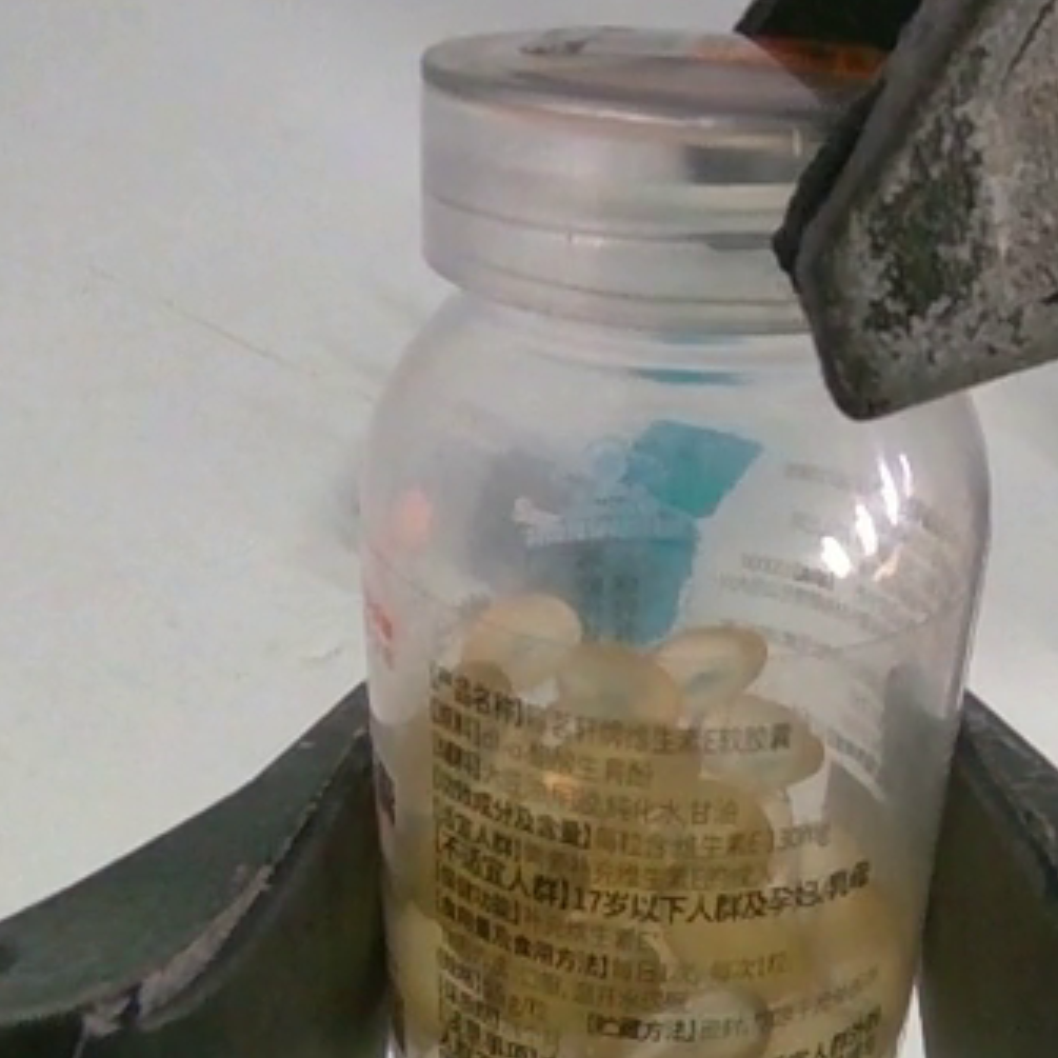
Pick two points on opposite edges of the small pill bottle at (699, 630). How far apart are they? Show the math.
Real size ≈ 4.6 cm
Endpoints: (367, 630), (967, 630)
Size in the image = 967 - 367 = 600 px
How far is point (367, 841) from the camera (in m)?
0.109
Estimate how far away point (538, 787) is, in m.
0.097
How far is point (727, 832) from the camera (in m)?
0.098
